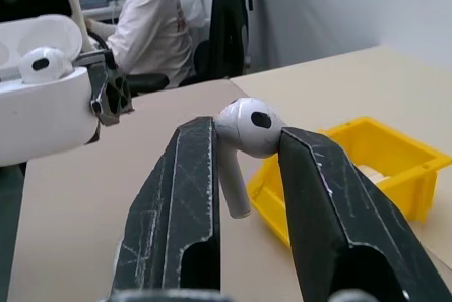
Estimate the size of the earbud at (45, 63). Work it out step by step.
Real span ≈ 1.9 cm
Opposite edges: (21, 72), (66, 57)
Apparent span = √((66 - 21)² + (72 - 57)²) = 47 px
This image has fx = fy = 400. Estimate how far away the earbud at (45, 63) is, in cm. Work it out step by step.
Depth = focal length · real span / apparent span = 400 · 1.9 / 47 = 16.2 cm
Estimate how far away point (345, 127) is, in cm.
45.5
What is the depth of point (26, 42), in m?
0.182
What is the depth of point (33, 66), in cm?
16.7
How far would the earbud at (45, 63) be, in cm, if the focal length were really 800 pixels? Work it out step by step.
Depth = focal length · real span / apparent span = 800 · 1.9 / 47 = 32.3 cm
